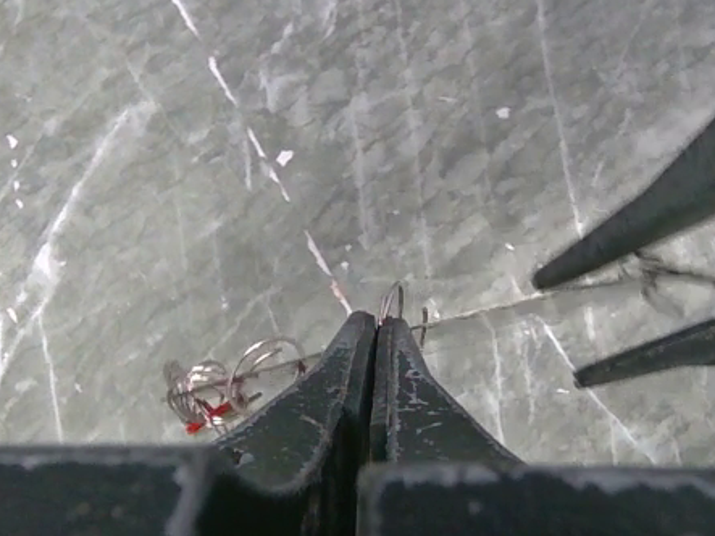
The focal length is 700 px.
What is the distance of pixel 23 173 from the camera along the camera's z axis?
33.9 centimetres

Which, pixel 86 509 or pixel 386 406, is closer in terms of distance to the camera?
pixel 86 509

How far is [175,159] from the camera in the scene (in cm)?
34.2

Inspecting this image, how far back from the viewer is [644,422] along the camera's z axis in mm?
332

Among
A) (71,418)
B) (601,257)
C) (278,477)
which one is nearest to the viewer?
(278,477)

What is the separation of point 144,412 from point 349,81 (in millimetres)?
186

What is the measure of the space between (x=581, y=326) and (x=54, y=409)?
250 millimetres

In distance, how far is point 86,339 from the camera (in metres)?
0.331

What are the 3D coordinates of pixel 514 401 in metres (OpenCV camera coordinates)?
(0.076, 0.064, 0.332)

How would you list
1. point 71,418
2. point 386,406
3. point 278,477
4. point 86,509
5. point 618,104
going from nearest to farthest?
point 86,509, point 278,477, point 386,406, point 71,418, point 618,104

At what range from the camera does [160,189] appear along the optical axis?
34.0 centimetres

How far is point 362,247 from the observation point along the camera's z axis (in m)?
0.339

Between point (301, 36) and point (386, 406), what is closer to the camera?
point (386, 406)

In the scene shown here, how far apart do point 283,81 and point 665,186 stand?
0.777 ft

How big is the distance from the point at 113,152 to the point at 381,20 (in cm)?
14.8

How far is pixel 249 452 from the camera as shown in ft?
0.262

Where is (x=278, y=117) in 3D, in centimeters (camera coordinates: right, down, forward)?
(-3.8, -7.5, 34.5)

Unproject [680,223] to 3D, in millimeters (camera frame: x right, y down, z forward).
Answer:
(74, -10, 154)

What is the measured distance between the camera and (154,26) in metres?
0.349

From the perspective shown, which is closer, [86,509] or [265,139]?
[86,509]

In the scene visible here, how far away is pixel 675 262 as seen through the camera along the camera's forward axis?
341 mm

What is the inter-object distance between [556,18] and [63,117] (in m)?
0.252

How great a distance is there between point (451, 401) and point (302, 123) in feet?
0.872
